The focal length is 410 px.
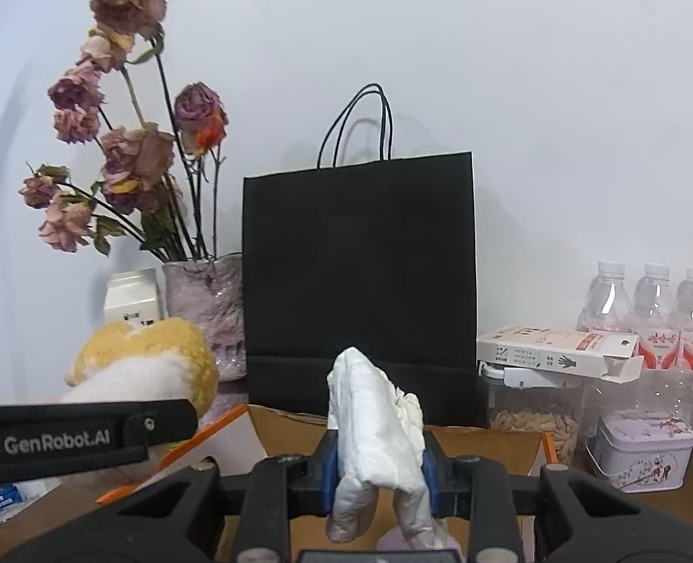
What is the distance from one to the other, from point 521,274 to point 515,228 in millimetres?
55

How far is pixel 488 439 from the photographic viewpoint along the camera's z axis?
34.0cm

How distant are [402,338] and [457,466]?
0.288 metres

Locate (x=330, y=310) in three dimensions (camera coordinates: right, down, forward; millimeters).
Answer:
(-16, 29, 410)

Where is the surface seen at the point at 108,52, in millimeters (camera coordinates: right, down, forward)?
(-284, -283, 365)

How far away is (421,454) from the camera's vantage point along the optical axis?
10.9 centimetres

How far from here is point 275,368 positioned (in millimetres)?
434

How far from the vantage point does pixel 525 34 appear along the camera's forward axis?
16.21 inches

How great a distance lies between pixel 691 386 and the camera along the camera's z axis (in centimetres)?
33.5

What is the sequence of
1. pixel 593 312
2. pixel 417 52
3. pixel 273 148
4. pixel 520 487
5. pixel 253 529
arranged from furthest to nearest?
pixel 273 148
pixel 417 52
pixel 593 312
pixel 520 487
pixel 253 529

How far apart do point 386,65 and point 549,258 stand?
31.8 centimetres

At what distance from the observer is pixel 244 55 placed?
539 mm

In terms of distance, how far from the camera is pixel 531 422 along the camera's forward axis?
35.4 centimetres

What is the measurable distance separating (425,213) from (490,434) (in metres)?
0.213

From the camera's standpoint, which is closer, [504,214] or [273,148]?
[504,214]

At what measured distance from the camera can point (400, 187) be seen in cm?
37.3

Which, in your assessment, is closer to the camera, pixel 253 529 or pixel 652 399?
pixel 253 529

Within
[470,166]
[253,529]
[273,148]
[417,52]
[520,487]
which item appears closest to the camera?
[253,529]

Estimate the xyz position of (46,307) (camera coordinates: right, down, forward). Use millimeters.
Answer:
(-706, 28, 763)

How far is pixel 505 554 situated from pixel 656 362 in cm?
44.0

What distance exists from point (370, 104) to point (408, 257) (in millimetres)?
237

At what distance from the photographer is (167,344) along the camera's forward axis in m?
0.197

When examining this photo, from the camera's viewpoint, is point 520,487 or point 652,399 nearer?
point 520,487
